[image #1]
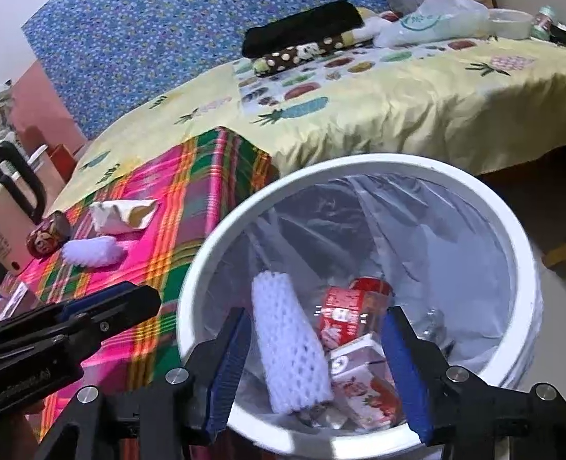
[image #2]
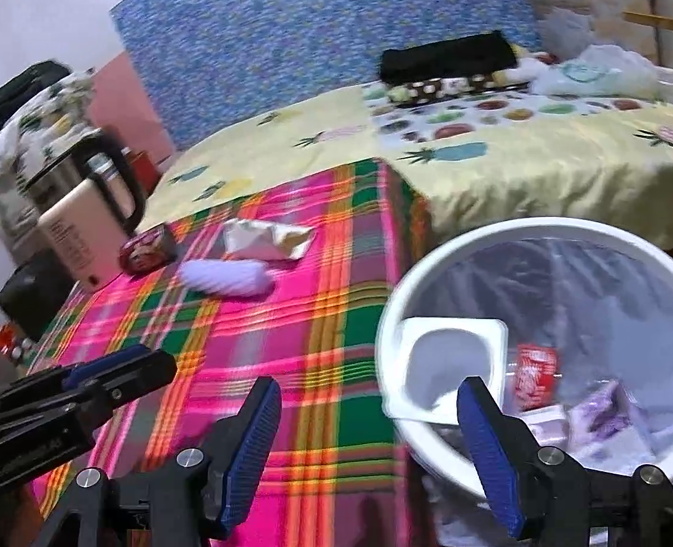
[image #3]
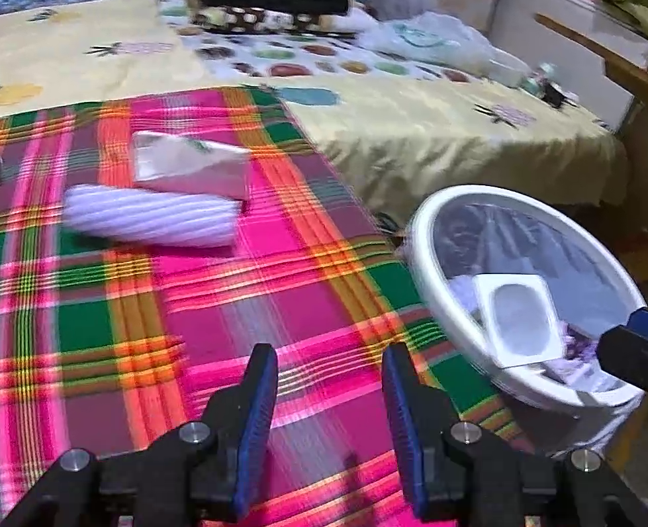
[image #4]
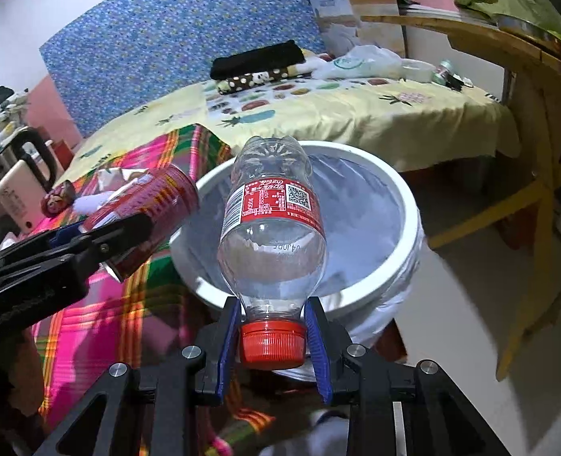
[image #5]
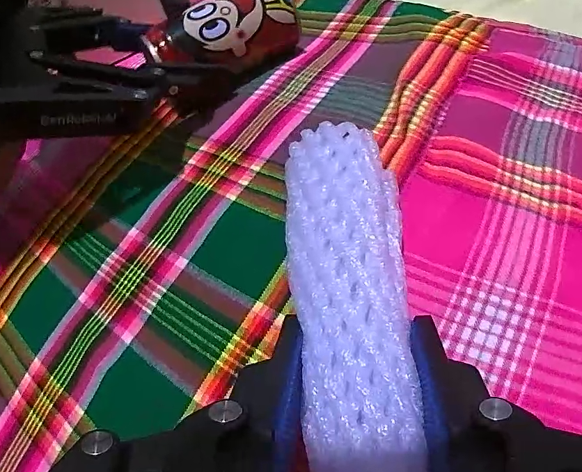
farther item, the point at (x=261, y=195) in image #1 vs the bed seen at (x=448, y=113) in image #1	the bed seen at (x=448, y=113) in image #1
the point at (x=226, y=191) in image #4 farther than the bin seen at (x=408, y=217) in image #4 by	0.117 metres
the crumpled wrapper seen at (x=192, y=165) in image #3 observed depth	0.252 metres
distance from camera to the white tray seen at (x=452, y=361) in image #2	0.195 metres
